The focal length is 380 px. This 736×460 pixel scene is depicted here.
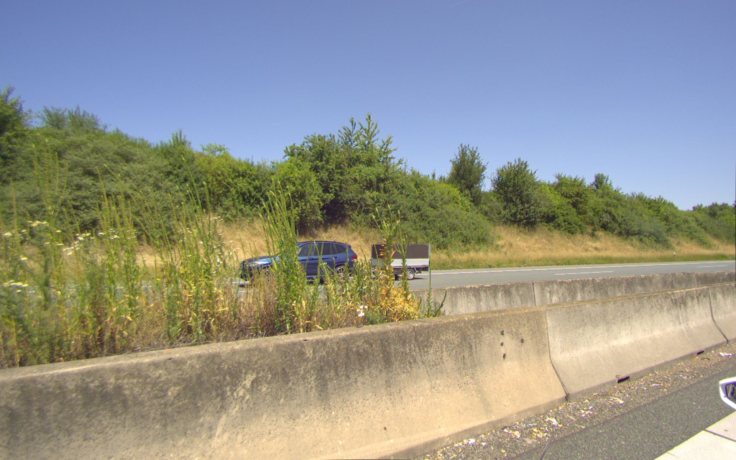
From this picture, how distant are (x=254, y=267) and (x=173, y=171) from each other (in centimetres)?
2470

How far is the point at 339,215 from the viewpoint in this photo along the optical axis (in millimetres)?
30199

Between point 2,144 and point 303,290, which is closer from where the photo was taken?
point 303,290

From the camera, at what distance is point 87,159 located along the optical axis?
21181 millimetres

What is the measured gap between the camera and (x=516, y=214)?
133ft

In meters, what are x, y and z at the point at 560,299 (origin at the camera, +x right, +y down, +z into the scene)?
(3.41, 1.16, 6.79)

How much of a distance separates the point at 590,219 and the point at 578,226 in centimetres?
583

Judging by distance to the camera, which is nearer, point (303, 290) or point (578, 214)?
point (303, 290)

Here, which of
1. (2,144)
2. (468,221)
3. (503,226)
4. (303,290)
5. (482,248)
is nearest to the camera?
(303,290)

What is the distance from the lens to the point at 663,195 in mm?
75308

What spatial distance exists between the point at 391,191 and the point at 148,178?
17705mm

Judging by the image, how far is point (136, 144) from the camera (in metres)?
27.4

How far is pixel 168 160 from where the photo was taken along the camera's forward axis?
24957mm

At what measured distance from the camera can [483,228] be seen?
116 feet

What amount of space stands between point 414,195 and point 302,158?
408 inches

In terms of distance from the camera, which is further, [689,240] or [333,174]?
[689,240]

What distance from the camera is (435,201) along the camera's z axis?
111ft

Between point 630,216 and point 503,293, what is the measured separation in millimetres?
54409

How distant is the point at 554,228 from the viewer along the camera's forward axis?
1728 inches

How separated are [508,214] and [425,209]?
520 inches

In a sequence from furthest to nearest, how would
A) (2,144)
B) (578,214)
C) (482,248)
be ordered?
(578,214) → (482,248) → (2,144)

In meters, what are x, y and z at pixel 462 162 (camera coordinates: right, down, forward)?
(9.65, -7.10, 39.69)

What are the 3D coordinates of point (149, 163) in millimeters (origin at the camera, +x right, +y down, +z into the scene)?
(-14037, -4197, 23925)
